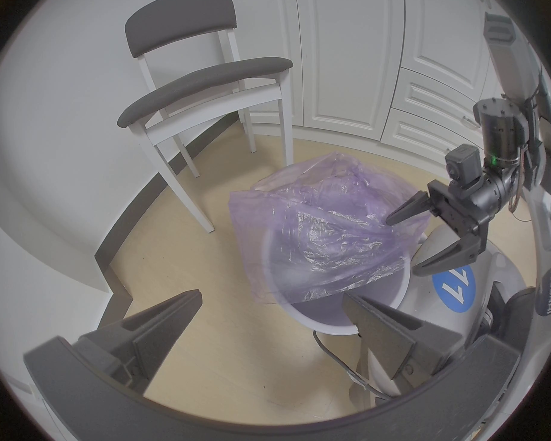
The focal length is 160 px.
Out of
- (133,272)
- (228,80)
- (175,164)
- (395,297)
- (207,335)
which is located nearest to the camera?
(395,297)

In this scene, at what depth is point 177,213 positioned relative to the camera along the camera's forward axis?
1.993ft

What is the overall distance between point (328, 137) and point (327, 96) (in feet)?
0.733

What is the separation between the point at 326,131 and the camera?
0.719 metres

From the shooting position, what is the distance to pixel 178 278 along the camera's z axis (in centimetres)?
45.3

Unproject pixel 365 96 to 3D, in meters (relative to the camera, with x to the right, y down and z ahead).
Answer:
(0.387, -0.523, 0.486)

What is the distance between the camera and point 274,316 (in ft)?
1.236

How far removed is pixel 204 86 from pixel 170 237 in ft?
1.771

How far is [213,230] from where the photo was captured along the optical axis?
21.22 inches

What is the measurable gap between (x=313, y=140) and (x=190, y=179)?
2.274ft

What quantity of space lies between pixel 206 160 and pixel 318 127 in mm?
630

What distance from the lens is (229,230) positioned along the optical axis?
1.753 ft

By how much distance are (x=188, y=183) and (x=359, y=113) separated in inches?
34.69

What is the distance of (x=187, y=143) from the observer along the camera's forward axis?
2.524 feet

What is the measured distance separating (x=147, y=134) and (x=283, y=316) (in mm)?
539

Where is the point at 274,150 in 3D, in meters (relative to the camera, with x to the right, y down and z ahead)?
(-0.003, -0.364, 0.763)

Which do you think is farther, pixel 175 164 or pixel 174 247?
pixel 175 164

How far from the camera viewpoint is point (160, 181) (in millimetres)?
689

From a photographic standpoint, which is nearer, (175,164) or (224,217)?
(224,217)

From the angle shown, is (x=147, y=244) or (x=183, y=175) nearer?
(x=147, y=244)

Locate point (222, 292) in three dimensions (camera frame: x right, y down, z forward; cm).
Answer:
(-15.7, 21.5, 42.3)

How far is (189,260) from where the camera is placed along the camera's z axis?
1.599 feet

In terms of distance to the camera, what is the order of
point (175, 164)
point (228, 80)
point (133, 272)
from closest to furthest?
point (228, 80) < point (133, 272) < point (175, 164)
